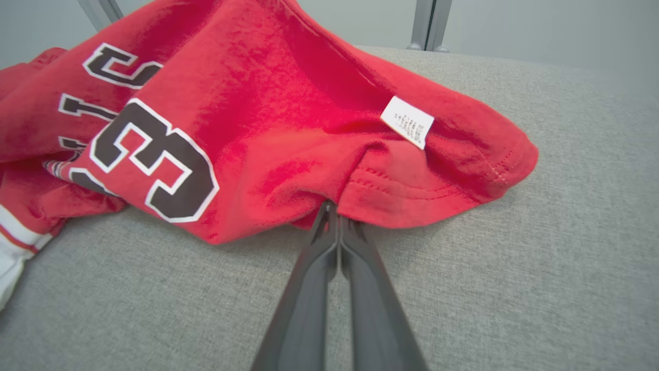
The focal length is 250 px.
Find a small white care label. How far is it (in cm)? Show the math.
Pixel: (405, 119)
Edges: (386, 106), (426, 132)
Size in pixels = sqrt((426 - 386)^2 + (132 - 106)^2) = 48 px
Physical size: about 2.6 cm
Distance from the camera = focal length * physical size / size in pixels = 250 * 2.6 / 48 = 13.5 cm
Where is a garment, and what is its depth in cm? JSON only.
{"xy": [200, 119], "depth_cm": 14.6}
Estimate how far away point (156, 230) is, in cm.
16.5
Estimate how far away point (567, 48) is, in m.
0.53
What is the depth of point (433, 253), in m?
0.14
